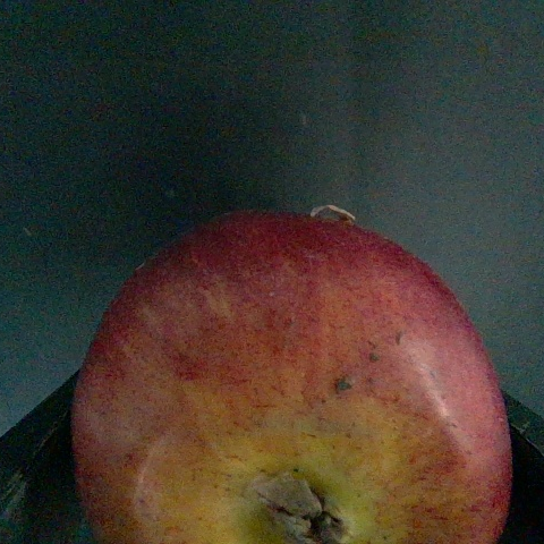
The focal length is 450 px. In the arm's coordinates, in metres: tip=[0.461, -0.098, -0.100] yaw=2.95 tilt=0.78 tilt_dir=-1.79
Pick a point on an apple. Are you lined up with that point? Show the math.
Apple: pixel (290, 385)
Spot straight below the gripper: (274, 378)
Error right in the picture ≈ -0.004 m
Error up in the picture ≈ -0.003 m
Picture right, in the arm's axes = (cos(yaw), sin(yaw)) = (cos(2.95), sin(2.95)) = (-0.982, 0.190)
Picture up, in the arm's axes = (-sin(yaw), cos(yaw)) = (-0.190, -0.982)
Move = error right × picture right + error up × picture up = -0.004 × (-0.982, 0.190) + (-0.003) × (-0.190, -0.982) = (0.004, 0.002) m
Goal = tip + move = (0.461, -0.098) + (0.004, 0.002) = (0.465, -0.096) m
Distance to move = √(0.004² + 0.002²) = 0.004 m
Lined up (within 0.02 m)? 0.004 < 0.02, so yes
